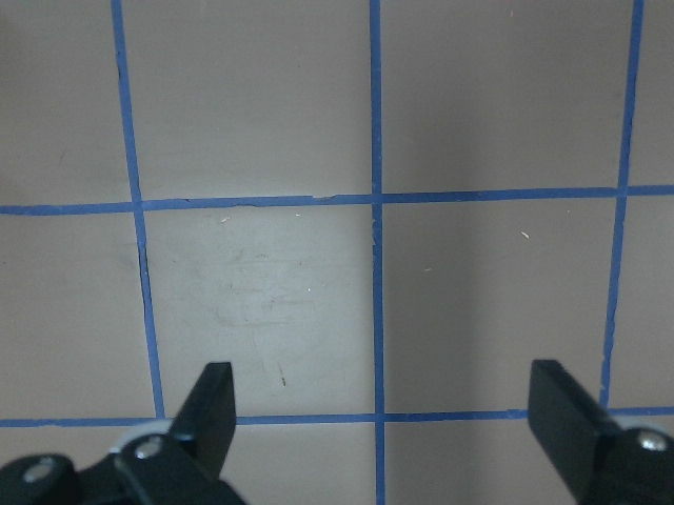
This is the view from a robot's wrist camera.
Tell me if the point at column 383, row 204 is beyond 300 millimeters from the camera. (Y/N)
Y

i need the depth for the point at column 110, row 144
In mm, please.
481 millimeters

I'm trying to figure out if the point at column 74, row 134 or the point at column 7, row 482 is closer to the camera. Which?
the point at column 7, row 482

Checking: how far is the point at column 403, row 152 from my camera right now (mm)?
477 millimeters

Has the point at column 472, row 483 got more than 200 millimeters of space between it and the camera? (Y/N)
Y

